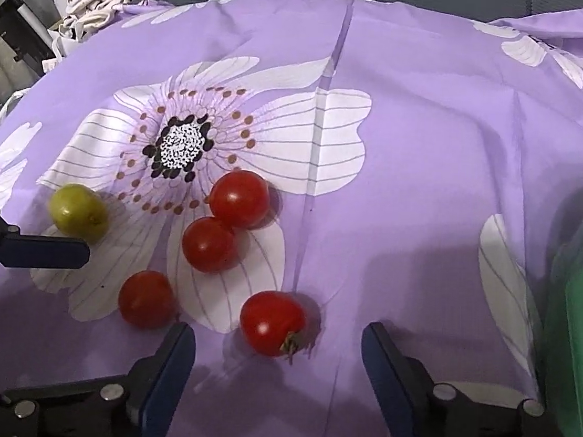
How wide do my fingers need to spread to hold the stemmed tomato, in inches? 1.1
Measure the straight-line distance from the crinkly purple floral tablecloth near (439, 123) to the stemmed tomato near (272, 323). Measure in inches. 5.7
